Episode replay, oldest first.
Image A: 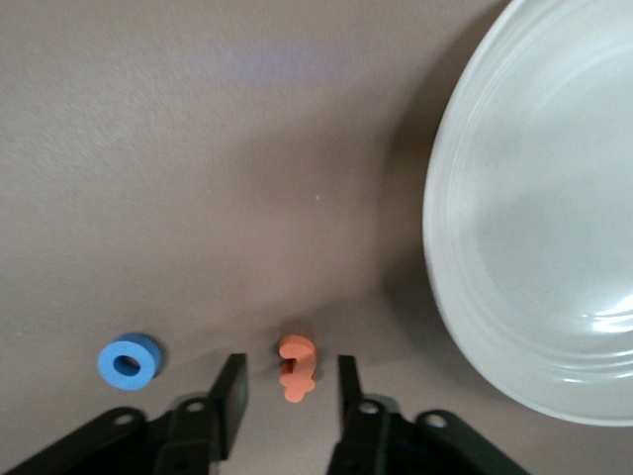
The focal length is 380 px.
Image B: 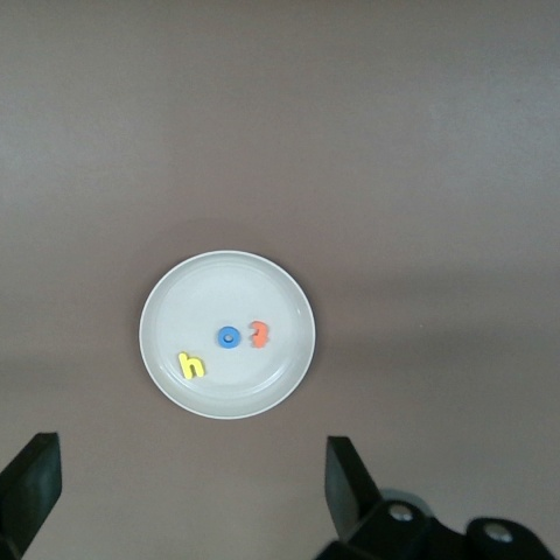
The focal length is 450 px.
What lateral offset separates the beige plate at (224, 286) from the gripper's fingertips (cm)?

right 1.2 cm

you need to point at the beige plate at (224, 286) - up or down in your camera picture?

up

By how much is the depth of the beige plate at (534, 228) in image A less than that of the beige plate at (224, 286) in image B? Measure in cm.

35.7 cm

